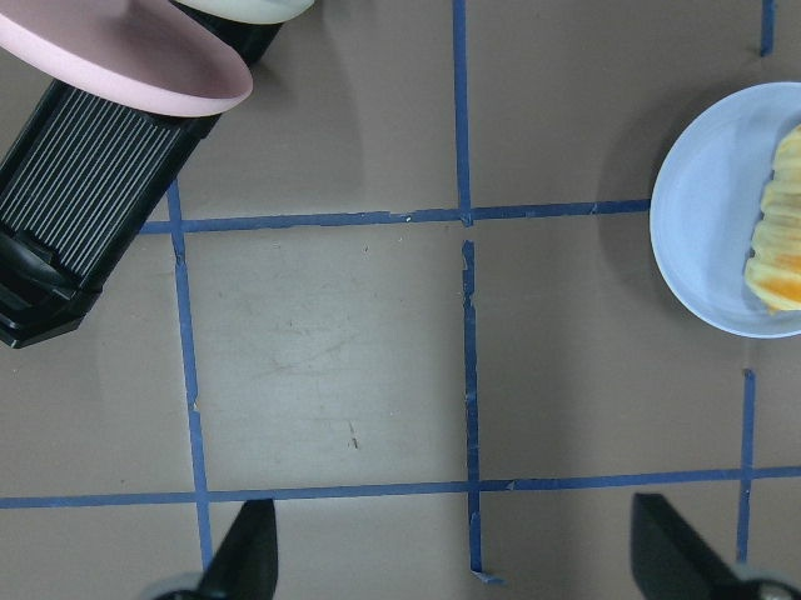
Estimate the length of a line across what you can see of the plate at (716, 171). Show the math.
Physical size ≈ 18.3 cm
Edge pixels: (725, 98), (725, 330)
Size in the image = 330 - 98 = 232 px
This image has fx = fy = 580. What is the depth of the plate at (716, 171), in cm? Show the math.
Depth = focal length × physical size / size in the image = 580 × 18.3 / 232 = 45.8 cm
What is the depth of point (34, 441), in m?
0.51
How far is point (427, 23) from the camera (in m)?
0.46
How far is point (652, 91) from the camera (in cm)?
46.6
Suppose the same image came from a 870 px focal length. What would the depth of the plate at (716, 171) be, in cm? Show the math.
Depth = focal length × physical size / size in the image = 870 × 18.3 / 232 = 68.6 cm
